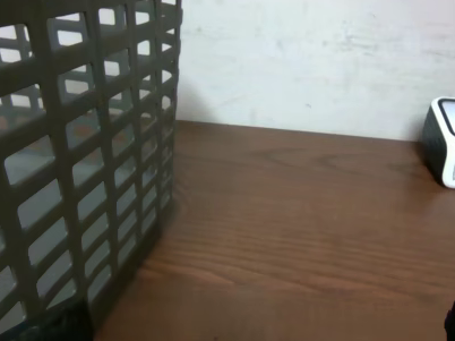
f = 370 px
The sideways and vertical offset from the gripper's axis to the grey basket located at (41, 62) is 3.6 inches to the left and 2.1 inches up.
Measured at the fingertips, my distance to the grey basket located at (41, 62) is 5.3 inches.
